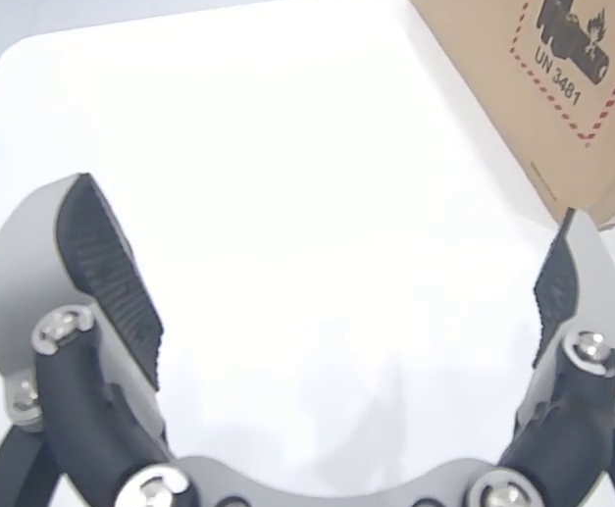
How far is the spot at (266, 136) from me, looking through this camera (centimetres)? 35.7cm.
i need the depth for the spot at (186, 138)
(Unit: centimetres) 36.2cm.
Figure out the depth difference between the spot at (82, 31) and the closer spot at (195, 259)
(Unit: centimetres) 12.5cm.
Which is nearer to us in this shot, the spot at (334, 22) or the spot at (355, 272)? The spot at (355, 272).
